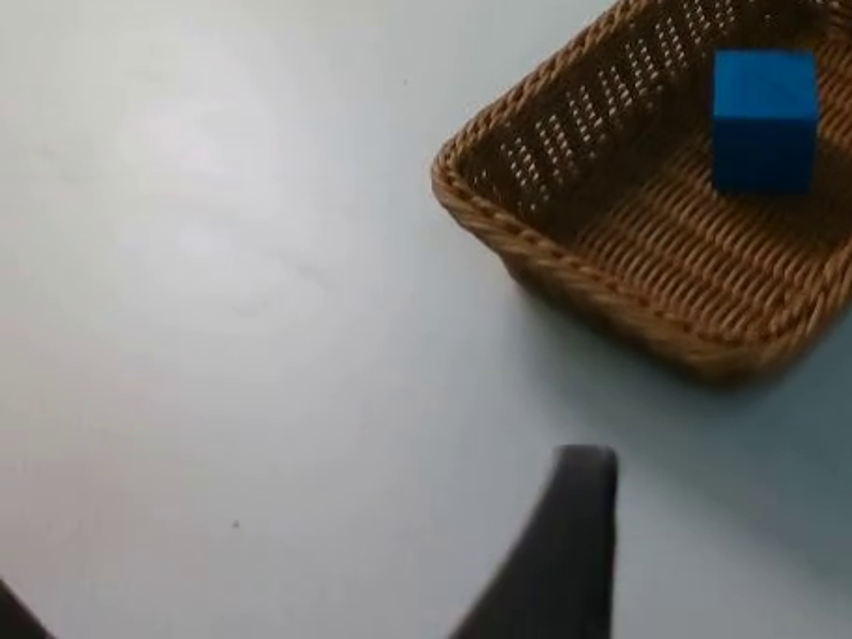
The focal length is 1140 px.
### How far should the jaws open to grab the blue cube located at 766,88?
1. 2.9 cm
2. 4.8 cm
2

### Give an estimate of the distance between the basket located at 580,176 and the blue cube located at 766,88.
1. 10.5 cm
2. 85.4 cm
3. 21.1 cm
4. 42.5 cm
1

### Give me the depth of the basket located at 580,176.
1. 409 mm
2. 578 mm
2

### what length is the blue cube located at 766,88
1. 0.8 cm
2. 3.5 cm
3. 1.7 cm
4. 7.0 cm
4

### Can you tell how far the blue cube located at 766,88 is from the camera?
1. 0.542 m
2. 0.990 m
1

